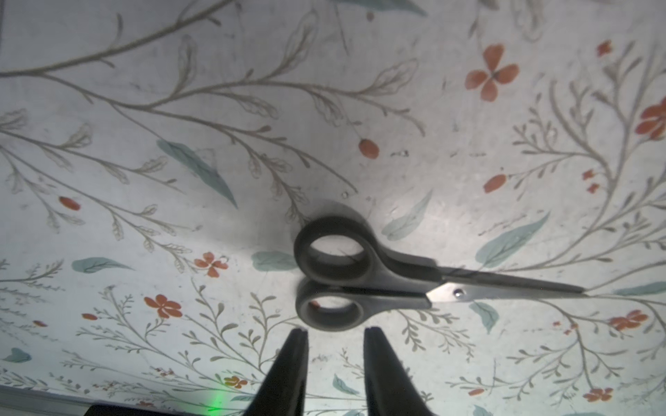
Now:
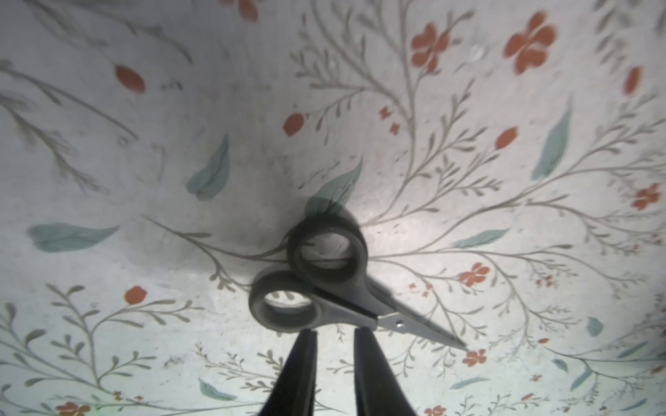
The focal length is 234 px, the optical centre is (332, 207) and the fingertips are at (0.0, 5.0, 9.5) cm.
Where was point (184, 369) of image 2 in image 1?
[326, 365]
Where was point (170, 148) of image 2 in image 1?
[380, 201]
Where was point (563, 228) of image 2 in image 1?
out of view
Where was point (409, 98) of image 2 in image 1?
[619, 162]
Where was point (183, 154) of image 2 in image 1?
[389, 205]
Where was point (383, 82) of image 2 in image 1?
[597, 148]
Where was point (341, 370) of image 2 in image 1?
[458, 385]
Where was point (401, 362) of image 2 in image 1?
[519, 387]
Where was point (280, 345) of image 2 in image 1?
[411, 358]
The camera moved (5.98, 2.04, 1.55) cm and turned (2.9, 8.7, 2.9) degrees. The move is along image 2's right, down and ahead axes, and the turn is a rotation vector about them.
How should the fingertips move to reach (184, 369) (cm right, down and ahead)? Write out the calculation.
Match in image 1: (326, 365)
Lens distortion: small
Without the rotation = (326, 365) rotated by (-2.9, -8.7, -2.9) degrees = (298, 386)
Disparity in x = 298 - 184 = 114 px
Pixels from centre = 298 - 332 = -34 px
Depth = (focal length * move right - pixels from centre * move ahead) / disparity = (234 * 5.98 - (-34) * 1.55) / 114 = (1399.32 - (-52.7)) / 114 = 1452.02 / 114 = 12.7 cm
Right of the camera ≈ -8.1 cm
Down from the camera ≈ 8.3 cm
Offset = (right, down, depth) - fingertips = (-8.1, 8.3, 12.7) - (0.0, 5.0, 9.5) = (-8.1, 3.3, 3.2) cm
Is that point where the fingertips would close? no
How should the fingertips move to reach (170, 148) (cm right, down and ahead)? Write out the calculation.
Match in image 1: (380, 201)
Lens distortion: small
Without the rotation = (380, 201) rotated by (-2.9, -8.7, -2.9) degrees = (344, 211)
Disparity in x = 344 - 170 = 174 px
Pixels from centre = 344 - 332 = 12 px
Depth = (focal length * move right - pixels from centre * move ahead) / disparity = (234 * 5.98 - 12 * 1.55) / 174 = (1399.32 - 18.6) / 174 = 1380.72 / 174 = 7.9 cm
Right of the camera = (x - centre x) * depth / focal length = (170 - 332) * 7.9 / 234 = -5.5 cm
Down from the camera = (y - centre y) * depth / focal length = (148 - 207) * 7.9 / 234 = -2.0 cm
Offset = (right, down, depth) - fingertips = (-5.5, -2.0, 7.9) - (0.0, 5.0, 9.5) = (-5.5, -7.0, -1.6) cm
Is that point where the fingertips would close? no
